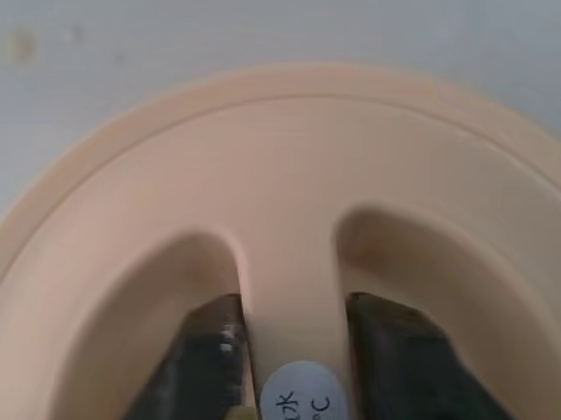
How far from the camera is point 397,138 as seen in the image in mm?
103

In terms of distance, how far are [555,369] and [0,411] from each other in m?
0.089

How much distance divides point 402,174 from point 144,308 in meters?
0.049

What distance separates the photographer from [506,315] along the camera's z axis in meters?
0.096

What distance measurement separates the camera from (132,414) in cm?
6.9

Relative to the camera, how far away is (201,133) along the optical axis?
102 millimetres

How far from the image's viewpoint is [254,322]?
0.088 metres

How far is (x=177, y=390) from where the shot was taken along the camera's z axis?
69 mm

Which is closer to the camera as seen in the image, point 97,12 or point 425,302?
point 425,302

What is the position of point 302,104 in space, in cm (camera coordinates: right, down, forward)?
(0.4, -1.8, 10.5)

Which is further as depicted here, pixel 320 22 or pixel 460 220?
pixel 320 22

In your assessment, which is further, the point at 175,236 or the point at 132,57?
the point at 132,57

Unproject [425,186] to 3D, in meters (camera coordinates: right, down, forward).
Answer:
(0.024, -0.004, 0.100)

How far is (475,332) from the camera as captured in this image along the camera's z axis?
10.0 centimetres

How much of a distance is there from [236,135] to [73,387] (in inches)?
1.96

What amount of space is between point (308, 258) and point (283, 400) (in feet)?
0.074

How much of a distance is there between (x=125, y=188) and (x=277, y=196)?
0.026 metres

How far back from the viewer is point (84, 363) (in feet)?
0.289

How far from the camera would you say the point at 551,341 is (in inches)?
3.65

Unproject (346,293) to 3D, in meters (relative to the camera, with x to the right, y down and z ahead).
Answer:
(0.012, 0.016, 0.106)

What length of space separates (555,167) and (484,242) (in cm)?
2.1
